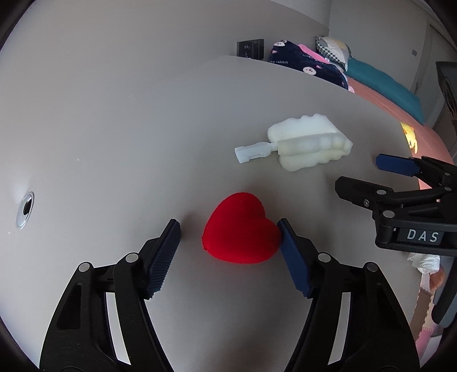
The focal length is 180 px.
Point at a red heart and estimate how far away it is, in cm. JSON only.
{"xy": [241, 229], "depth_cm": 9.8}
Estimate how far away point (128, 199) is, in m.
0.136
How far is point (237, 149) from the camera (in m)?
0.151
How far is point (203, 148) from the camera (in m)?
0.170
